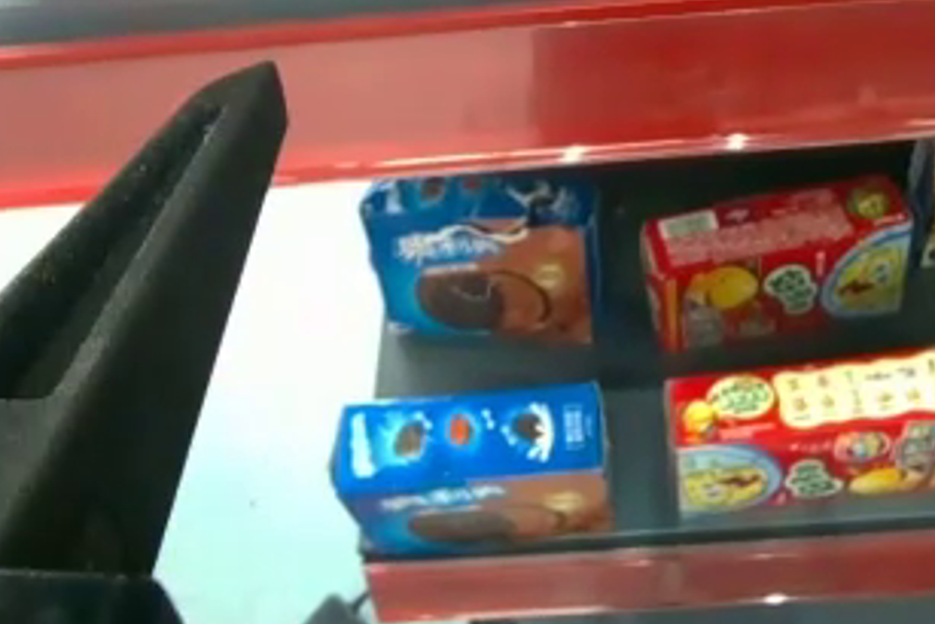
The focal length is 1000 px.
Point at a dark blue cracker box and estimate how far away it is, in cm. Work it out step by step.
Pixel: (464, 470)
Edges: (336, 483), (603, 461)
Span in pixels = sqrt((603 - 336)^2 + (483 - 461)^2) = 268 px
Actual span ≈ 12.6 cm
Distance from the camera = focal length * actual span / span in pixels = 1000 * 12.6 / 268 = 47.0 cm
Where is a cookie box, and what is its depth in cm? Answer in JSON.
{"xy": [817, 430], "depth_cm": 47.0}
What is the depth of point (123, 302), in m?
0.09
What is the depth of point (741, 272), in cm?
53.5
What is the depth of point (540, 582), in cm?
51.9
